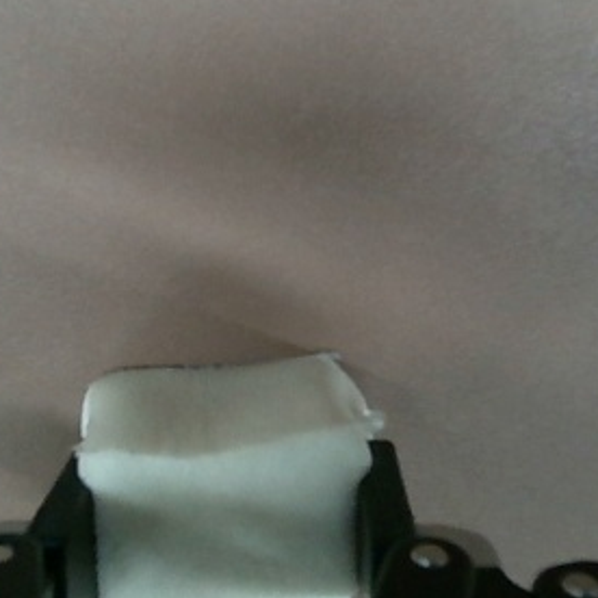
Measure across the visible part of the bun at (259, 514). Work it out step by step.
Actual span ≈ 4.3 cm
Edge pixels: (95, 528), (356, 507)
Apparent span = √((356 - 95)² + (528 - 507)²) = 262 px
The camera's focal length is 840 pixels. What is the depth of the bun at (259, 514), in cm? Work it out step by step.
Distance = focal length × actual span / apparent span = 840 × 4.3 / 262 = 13.8 cm
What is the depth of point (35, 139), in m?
0.149
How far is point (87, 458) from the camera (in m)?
0.139
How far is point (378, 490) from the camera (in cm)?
13.7
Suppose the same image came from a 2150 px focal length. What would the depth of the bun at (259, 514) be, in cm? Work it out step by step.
Distance = focal length × actual span / apparent span = 2150 × 4.3 / 262 = 35.3 cm
